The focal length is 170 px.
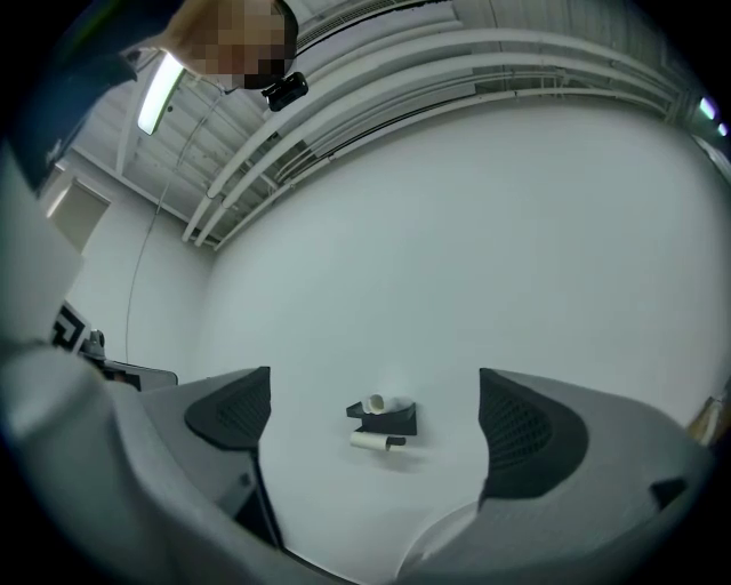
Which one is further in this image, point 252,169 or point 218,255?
point 218,255

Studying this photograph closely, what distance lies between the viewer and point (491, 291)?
1.370ft

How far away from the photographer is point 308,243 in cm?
87.2

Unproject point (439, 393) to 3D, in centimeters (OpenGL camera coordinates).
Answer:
(18.8, -27.5, -39.2)

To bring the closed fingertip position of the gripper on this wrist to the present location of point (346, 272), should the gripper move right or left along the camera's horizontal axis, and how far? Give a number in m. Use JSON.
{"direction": "left", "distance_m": 0.075}

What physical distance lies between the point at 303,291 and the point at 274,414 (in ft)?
1.85

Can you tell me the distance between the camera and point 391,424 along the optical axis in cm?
38.2

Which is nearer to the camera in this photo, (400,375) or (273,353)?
(400,375)

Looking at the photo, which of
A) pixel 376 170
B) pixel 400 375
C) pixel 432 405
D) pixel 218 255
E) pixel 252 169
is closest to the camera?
pixel 432 405

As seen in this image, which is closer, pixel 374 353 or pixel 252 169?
pixel 374 353

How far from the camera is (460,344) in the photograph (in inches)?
16.26

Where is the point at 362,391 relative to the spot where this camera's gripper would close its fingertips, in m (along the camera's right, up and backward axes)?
(-0.007, -0.262, -0.377)

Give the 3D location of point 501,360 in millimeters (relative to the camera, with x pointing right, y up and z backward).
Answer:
(339, -181, -351)

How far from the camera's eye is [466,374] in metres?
0.38

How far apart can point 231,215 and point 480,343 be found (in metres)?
2.65

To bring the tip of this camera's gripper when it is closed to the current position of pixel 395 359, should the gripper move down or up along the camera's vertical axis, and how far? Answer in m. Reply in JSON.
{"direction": "down", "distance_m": 0.153}

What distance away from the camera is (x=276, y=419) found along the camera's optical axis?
0.58m

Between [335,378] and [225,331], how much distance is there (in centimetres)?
106.0

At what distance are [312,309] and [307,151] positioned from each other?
1.16 metres

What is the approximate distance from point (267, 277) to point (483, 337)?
1.09 metres

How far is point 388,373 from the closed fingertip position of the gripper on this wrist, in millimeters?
419

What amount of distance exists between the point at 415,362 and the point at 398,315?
147 mm

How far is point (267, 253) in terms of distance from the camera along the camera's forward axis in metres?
1.07

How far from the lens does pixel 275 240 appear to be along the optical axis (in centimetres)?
107.6

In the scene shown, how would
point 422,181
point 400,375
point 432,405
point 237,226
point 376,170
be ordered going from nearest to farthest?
point 432,405 → point 400,375 → point 422,181 → point 376,170 → point 237,226

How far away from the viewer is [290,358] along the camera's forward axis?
661mm

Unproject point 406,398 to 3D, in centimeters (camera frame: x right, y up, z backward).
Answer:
(10.7, -30.3, -42.4)
